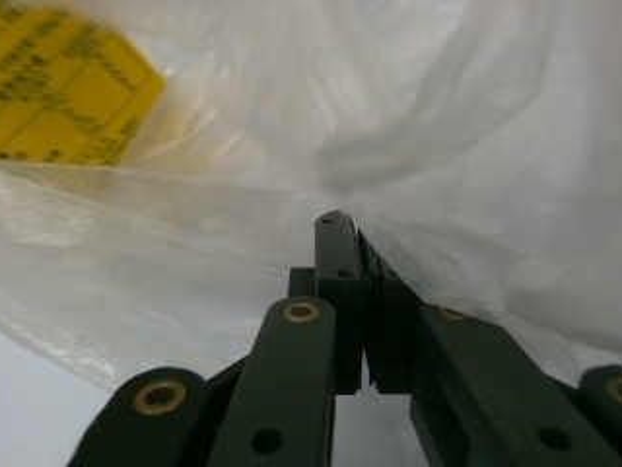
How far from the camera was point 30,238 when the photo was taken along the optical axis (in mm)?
148

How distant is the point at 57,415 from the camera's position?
13.4 centimetres

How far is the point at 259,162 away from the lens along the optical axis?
142 mm

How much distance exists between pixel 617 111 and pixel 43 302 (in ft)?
0.599

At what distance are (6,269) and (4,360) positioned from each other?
3.1cm

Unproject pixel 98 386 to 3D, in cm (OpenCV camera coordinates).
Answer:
(-6.2, 4.4, 12.5)

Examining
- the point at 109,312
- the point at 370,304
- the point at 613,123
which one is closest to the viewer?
the point at 370,304

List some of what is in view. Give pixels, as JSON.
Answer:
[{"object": "box", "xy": [24, 88]}]

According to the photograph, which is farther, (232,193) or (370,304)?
(232,193)

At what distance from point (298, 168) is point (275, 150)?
0.035 feet

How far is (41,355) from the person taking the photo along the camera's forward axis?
0.427 ft

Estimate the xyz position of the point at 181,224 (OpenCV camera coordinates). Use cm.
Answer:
(-4.2, -0.3, 14.0)

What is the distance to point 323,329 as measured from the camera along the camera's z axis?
2.62 inches

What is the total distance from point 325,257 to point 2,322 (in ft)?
0.375

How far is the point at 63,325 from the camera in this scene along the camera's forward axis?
0.136 metres

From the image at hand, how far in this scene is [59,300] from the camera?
140 mm

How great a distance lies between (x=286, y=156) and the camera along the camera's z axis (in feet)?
0.459

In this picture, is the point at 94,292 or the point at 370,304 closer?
the point at 370,304
